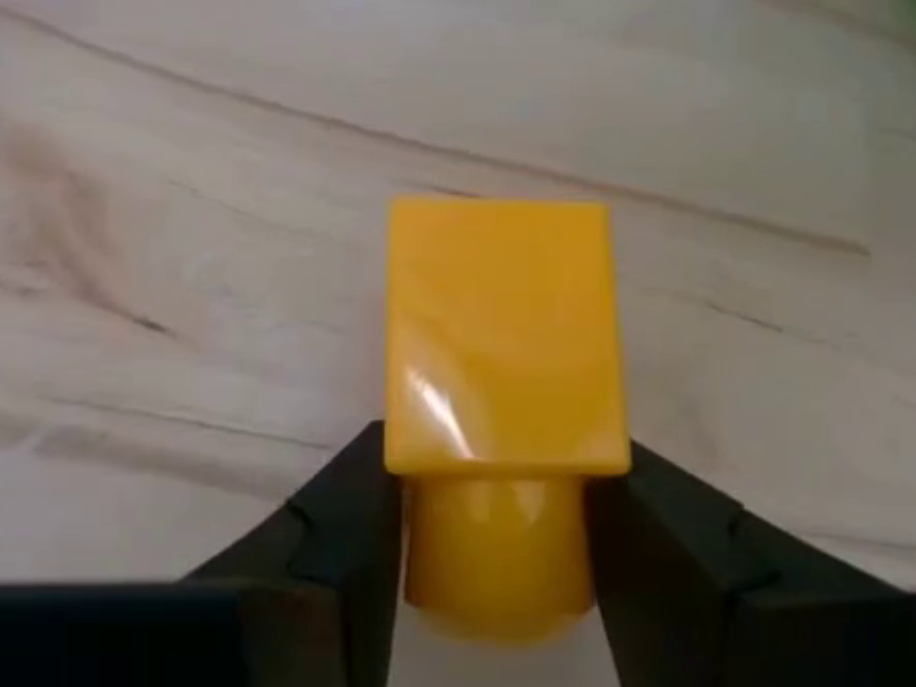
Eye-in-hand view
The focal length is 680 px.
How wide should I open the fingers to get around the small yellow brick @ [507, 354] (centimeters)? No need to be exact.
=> 3cm
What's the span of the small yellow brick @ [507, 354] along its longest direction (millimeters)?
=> 61mm
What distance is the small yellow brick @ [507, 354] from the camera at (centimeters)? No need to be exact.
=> 9cm
